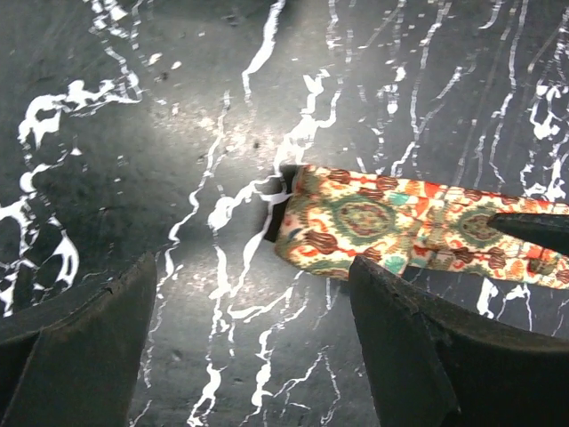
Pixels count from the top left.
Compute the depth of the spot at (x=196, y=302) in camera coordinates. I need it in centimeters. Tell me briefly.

Looking through the camera, the spot at (x=196, y=302) is about 22.7 cm away.

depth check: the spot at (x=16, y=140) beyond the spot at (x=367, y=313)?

Yes

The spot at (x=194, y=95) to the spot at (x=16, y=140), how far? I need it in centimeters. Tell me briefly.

The spot at (x=16, y=140) lies at a distance from the spot at (x=194, y=95) of about 9.4 cm.

